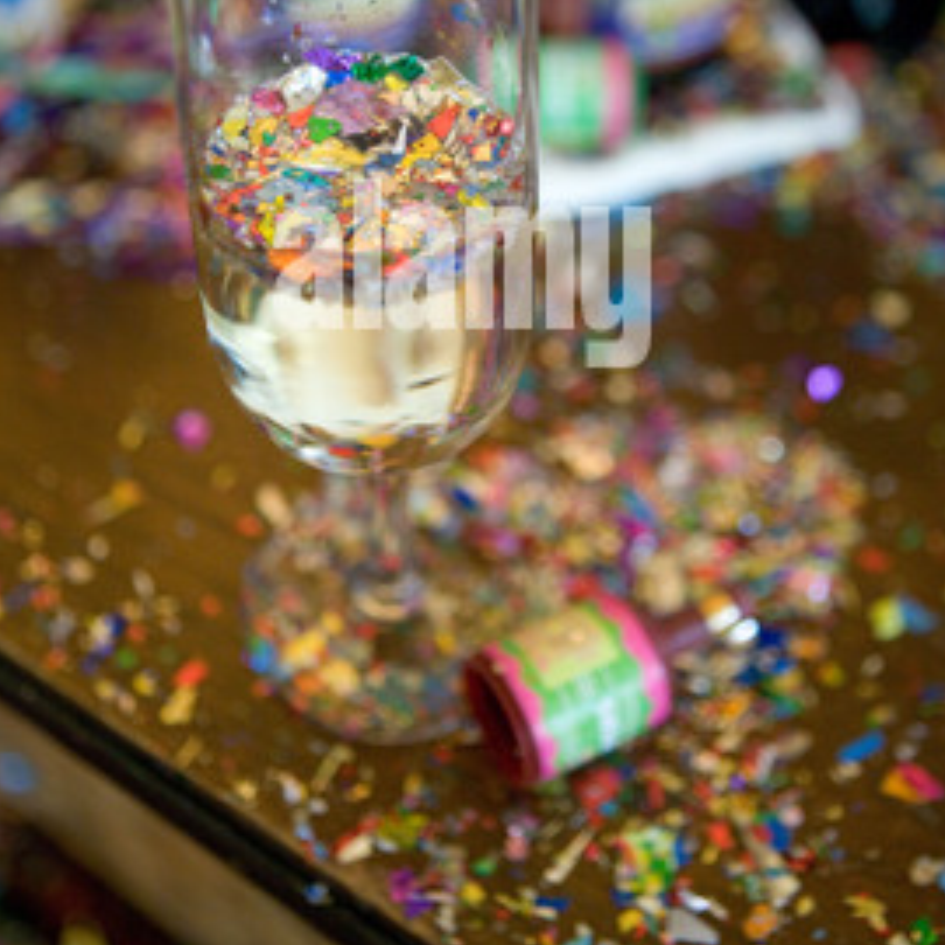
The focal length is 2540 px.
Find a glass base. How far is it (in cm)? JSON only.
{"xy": [372, 628], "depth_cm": 46.4}
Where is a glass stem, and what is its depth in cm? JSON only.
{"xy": [383, 551], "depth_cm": 46.5}
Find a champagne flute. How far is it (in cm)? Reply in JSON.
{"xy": [362, 173], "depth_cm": 39.3}
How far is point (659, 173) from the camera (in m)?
0.548
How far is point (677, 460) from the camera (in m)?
0.490
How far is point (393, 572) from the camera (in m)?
0.466
